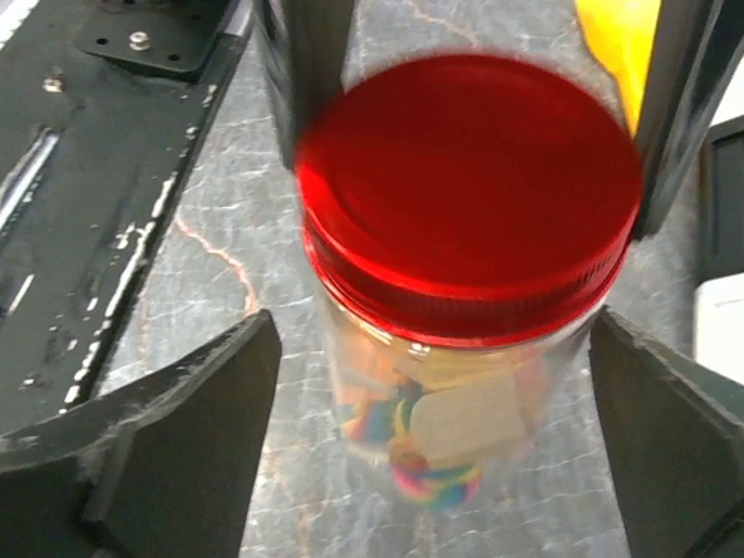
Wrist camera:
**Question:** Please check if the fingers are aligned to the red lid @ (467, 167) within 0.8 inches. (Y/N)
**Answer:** N

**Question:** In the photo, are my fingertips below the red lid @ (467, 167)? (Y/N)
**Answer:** Y

